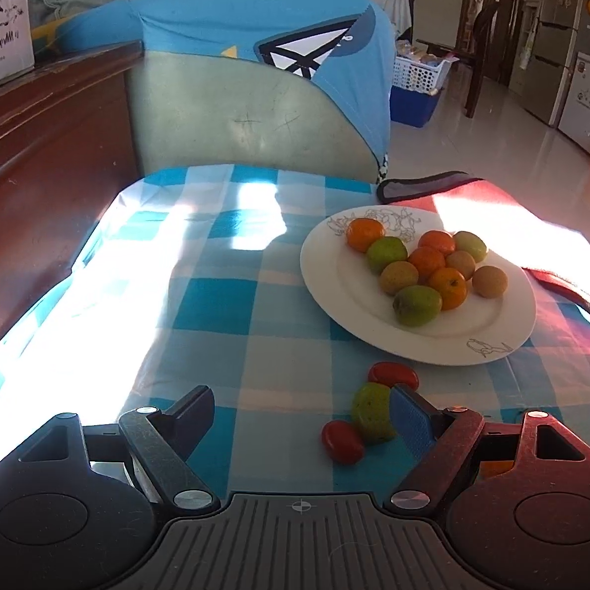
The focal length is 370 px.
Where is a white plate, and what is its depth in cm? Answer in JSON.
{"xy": [482, 330], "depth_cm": 25.5}
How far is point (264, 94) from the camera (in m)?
0.38
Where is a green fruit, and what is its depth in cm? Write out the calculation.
Position in the image: (416, 305)
Edges: (411, 286), (424, 323)
Size in pixels = sqrt((424 - 411)^2 + (323 - 286)^2) = 39 px
Actual size: about 2.8 cm
Depth = focal length * actual size / size in pixels = 370 * 2.8 / 39 = 26.6 cm
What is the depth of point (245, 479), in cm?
18.3
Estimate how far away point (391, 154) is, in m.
1.36
